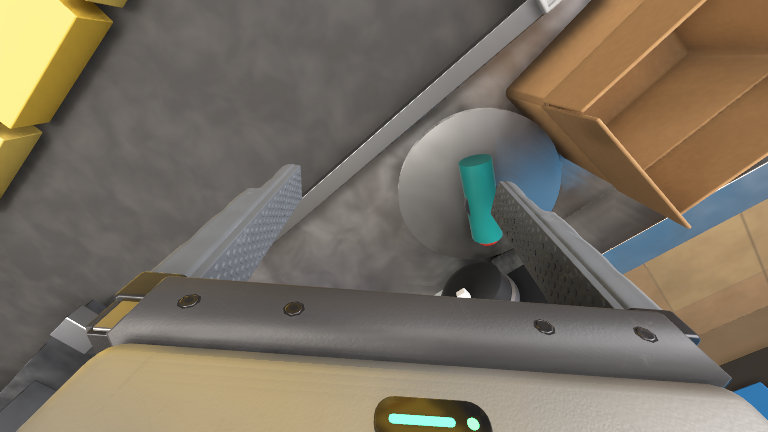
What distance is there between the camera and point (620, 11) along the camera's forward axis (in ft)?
0.939

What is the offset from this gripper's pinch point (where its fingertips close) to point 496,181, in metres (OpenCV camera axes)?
(0.140, -0.028, 0.204)

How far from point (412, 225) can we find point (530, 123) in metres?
0.201

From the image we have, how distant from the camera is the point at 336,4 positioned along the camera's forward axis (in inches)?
14.11

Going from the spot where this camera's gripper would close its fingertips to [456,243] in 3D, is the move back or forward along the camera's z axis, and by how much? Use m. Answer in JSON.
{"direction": "forward", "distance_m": 0.253}

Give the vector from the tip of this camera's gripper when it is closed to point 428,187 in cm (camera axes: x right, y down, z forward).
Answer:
(5.1, -2.1, 21.3)

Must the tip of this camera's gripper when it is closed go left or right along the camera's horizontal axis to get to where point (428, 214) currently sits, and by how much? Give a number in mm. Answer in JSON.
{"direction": "right", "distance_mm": 54}

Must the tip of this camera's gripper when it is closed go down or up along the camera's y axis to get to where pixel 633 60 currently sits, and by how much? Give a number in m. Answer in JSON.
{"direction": "up", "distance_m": 0.095}

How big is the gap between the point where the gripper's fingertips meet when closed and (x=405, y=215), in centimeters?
23.8

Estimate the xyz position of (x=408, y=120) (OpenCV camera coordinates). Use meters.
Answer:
(0.031, -0.120, 0.390)

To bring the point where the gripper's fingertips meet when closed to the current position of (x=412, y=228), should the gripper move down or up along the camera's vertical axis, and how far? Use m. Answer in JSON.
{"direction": "down", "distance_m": 0.036}

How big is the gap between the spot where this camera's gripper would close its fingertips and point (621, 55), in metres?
0.207

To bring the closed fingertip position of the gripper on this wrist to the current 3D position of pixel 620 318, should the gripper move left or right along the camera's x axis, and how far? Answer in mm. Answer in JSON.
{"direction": "right", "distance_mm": 49}

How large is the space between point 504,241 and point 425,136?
198 millimetres

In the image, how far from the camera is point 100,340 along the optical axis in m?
0.075

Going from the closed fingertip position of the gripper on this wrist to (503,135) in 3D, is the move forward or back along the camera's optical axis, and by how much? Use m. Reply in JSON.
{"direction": "forward", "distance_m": 0.181}

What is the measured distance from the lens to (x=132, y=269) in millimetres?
535

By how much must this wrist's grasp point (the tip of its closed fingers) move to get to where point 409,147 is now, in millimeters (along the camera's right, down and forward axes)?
(27, -80, 236)

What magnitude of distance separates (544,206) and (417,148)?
0.198 meters

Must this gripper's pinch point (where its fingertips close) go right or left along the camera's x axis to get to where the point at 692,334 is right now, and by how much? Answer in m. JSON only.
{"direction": "right", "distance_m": 0.077}
